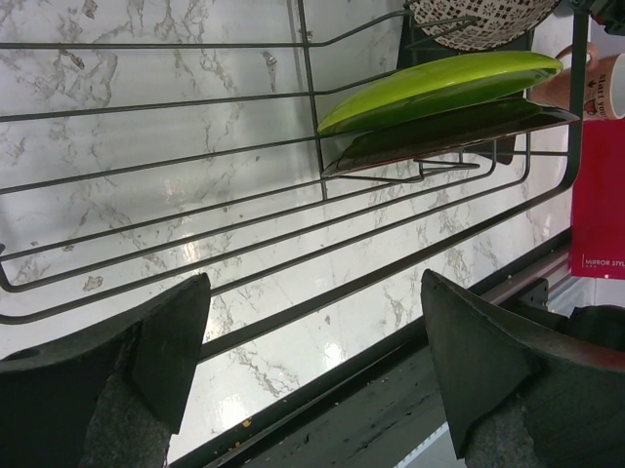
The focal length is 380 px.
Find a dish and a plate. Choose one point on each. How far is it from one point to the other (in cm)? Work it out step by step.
Dish: pixel (459, 127), depth ≈ 19.1 cm
Plate: pixel (439, 83), depth ≈ 18.2 cm
Gap across the image ≈ 2.2 cm
Depth gap = 19.1 − 18.2 = 0.9 cm
Straight-line distance = √(gap across the image² + depth gap²) = √(2.2² + 0.9²) = 2.4 cm
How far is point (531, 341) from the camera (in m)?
0.08
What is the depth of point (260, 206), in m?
0.27
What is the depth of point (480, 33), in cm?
26.9
